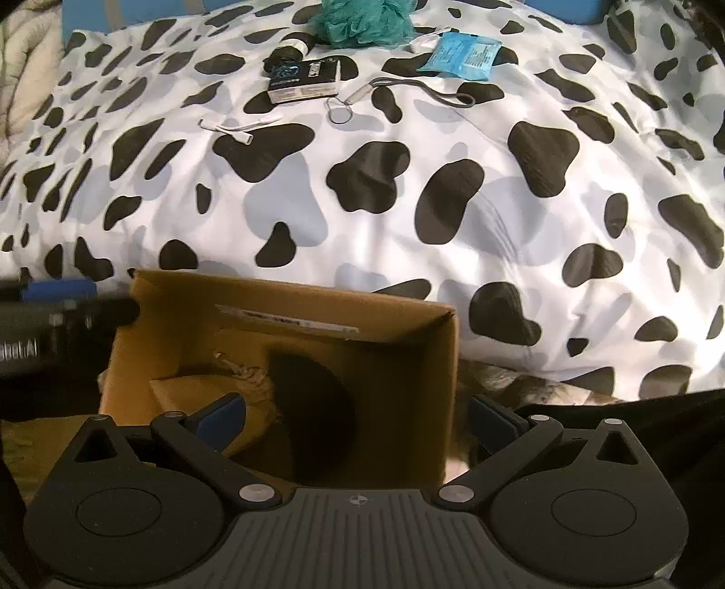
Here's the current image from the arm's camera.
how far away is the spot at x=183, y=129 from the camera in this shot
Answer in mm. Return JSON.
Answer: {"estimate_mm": 303}
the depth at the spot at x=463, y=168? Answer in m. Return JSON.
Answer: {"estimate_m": 0.254}
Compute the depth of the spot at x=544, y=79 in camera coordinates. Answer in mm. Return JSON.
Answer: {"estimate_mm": 284}
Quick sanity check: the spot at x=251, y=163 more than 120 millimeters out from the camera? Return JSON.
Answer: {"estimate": true}
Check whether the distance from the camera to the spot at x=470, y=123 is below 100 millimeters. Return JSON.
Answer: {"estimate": false}
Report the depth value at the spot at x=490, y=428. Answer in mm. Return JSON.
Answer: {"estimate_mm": 107}
